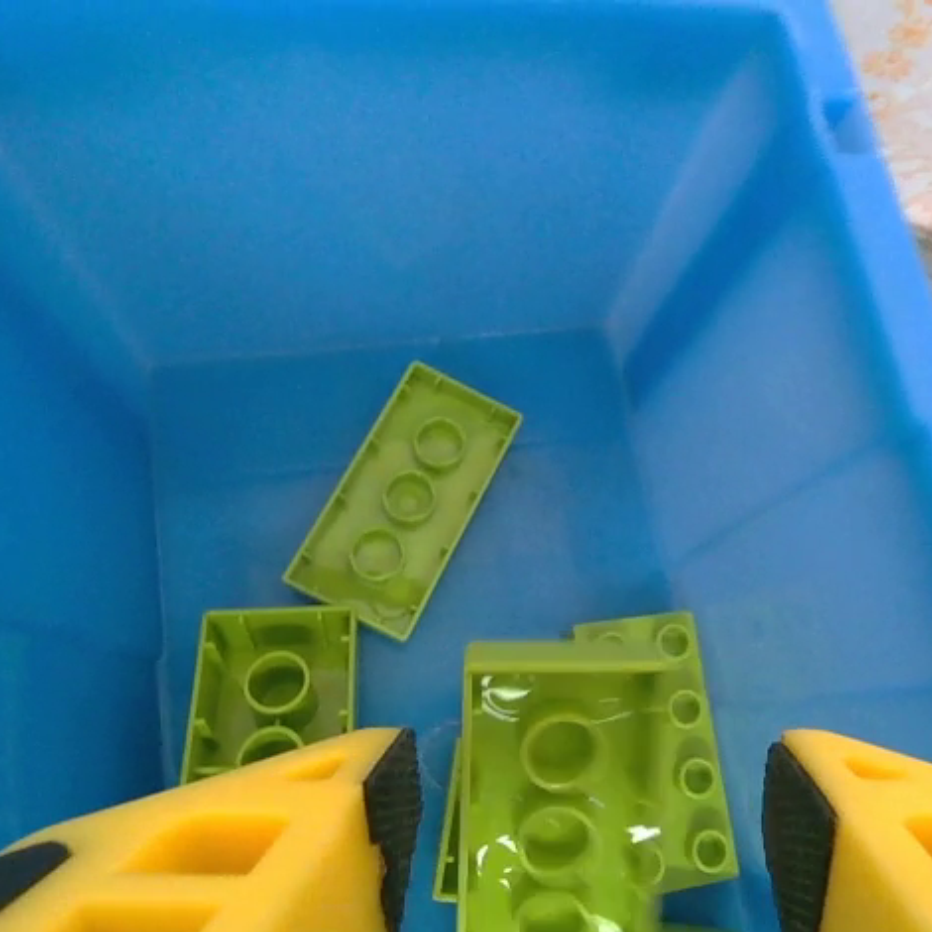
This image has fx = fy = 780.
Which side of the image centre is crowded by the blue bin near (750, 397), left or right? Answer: right
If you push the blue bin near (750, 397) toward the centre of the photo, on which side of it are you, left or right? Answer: right
